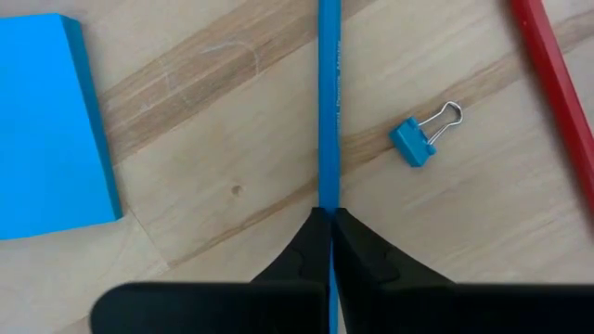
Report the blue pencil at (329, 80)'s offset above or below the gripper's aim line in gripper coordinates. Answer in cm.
4.8 cm up
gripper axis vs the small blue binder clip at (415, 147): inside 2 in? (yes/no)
yes
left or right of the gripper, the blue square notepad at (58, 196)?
left
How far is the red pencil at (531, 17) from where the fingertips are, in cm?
9.2 cm
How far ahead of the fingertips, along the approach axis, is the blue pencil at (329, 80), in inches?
0.3 in
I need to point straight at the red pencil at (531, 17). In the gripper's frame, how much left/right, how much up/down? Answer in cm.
6.2 cm right, 6.7 cm up
